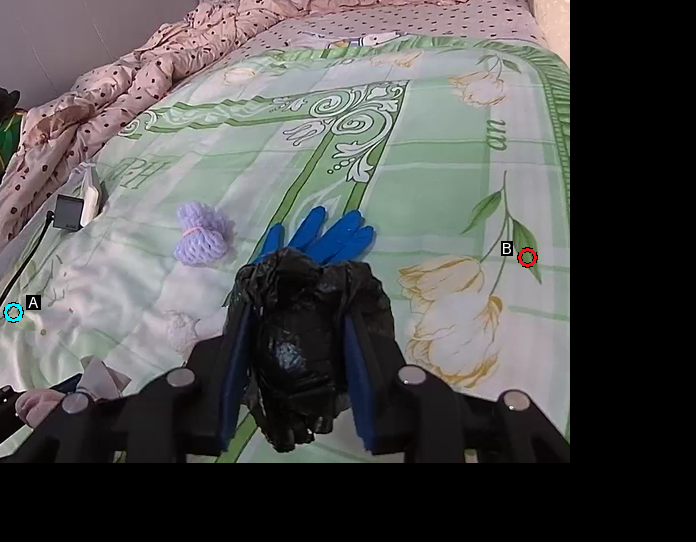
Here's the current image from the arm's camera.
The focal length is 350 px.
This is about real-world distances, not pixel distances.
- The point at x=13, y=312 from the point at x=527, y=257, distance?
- 25 inches.
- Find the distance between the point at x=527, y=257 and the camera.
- 9 inches.
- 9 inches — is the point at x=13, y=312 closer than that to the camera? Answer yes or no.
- No.
